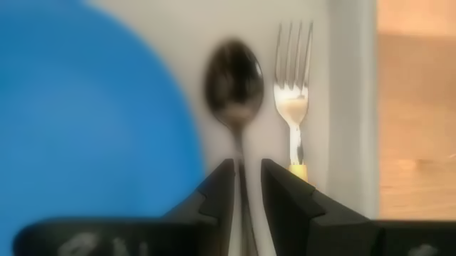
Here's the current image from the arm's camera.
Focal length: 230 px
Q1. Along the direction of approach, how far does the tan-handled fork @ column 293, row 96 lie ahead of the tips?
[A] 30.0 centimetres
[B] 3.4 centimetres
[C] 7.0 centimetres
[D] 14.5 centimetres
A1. C

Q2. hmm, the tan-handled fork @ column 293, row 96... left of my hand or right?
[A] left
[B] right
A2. B

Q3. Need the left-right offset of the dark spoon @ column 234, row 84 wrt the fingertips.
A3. Left 0.6 centimetres.

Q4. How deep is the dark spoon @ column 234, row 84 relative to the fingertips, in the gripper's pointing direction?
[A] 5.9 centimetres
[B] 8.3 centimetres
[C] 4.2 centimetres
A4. A

